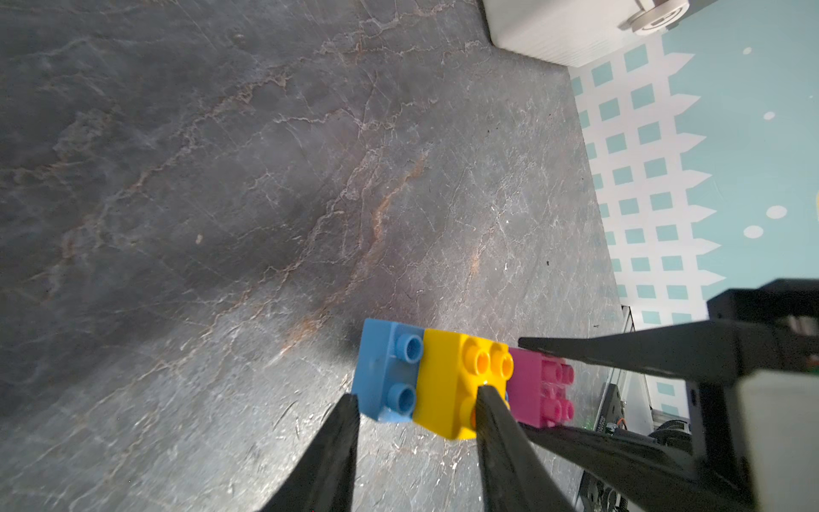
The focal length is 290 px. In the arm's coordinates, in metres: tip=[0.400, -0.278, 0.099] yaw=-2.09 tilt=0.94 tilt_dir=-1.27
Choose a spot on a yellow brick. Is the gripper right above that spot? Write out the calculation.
Yellow brick: pixel (465, 361)
Spot straight below the gripper: (405, 407)
Offset right in the image ≈ 0.015 m
Offset up in the image ≈ 0.014 m
Image right, in the arm's axes = (cos(yaw), sin(yaw)) = (cos(-2.09), sin(-2.09)) = (-0.496, -0.868)
Image up, in the arm's axes = (-sin(yaw), cos(yaw)) = (0.868, -0.496)
Move = offset right · image right + offset up · image up = 0.015 · (-0.496, -0.868) + 0.014 · (0.868, -0.496) = (0.005, -0.020) m
Target = tip + move = (0.400, -0.278) + (0.005, -0.020) = (0.405, -0.298) m
Distance to move = √(0.005² + (-0.020)²) = 0.021 m
Lined up (within 0.02 m)? 0.021 ≥ 0.02, so no
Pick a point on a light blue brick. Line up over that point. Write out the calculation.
Light blue brick: pixel (390, 350)
Spot straight below the gripper: (405, 407)
Offset right in the image ≈ -0.003 m
Offset up in the image ≈ 0.017 m
Image right, in the arm's axes = (cos(yaw), sin(yaw)) = (cos(-2.09), sin(-2.09)) = (-0.496, -0.868)
Image up, in the arm's axes = (-sin(yaw), cos(yaw)) = (0.868, -0.496)
Move = offset right · image right + offset up · image up = -0.003 · (-0.496, -0.868) + 0.017 · (0.868, -0.496) = (0.016, -0.006) m
Target = tip + move = (0.400, -0.278) + (0.016, -0.006) = (0.416, -0.284) m
Distance to move = √(0.016² + (-0.006)²) = 0.017 m
Lined up before the move (within 0.02 m)? 0.017 < 0.02, so yes
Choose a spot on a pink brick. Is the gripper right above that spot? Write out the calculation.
Pink brick: pixel (541, 408)
Spot straight below the gripper: (405, 407)
Offset right in the image ≈ 0.075 m
Offset up in the image ≈ -0.015 m
Image right, in the arm's axes = (cos(yaw), sin(yaw)) = (cos(-2.09), sin(-2.09)) = (-0.496, -0.868)
Image up, in the arm's axes = (-sin(yaw), cos(yaw)) = (0.868, -0.496)
Move = offset right · image right + offset up · image up = 0.075 · (-0.496, -0.868) + (-0.015) · (0.868, -0.496) = (-0.050, -0.058) m
Target = tip + move = (0.400, -0.278) + (-0.050, -0.058) = (0.350, -0.336) m
Distance to move = √((-0.050)² + (-0.058)²) = 0.077 m
Lined up (within 0.02 m)? 0.077 ≥ 0.02, so no
